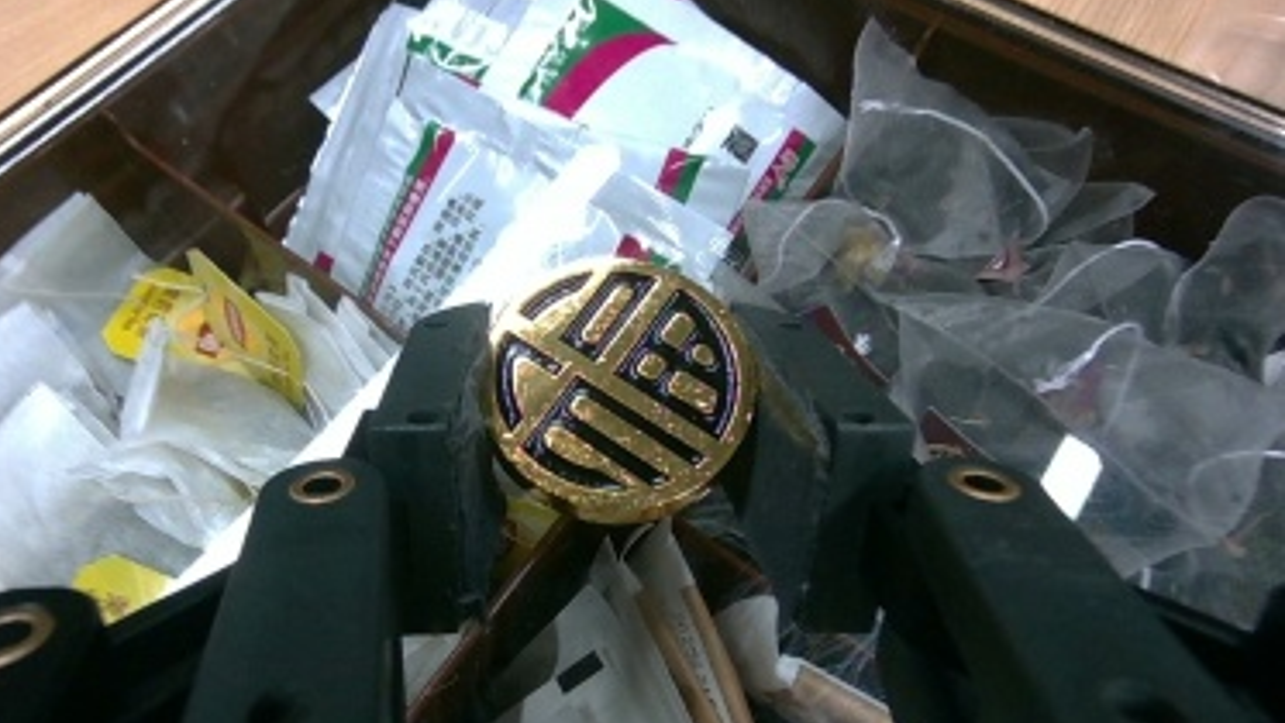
How wide do my fingers need to spread to hold the gold medallion? Tell me briefly. Answer: A gripper closing on the gold medallion needs an opening of about 0.032 m.
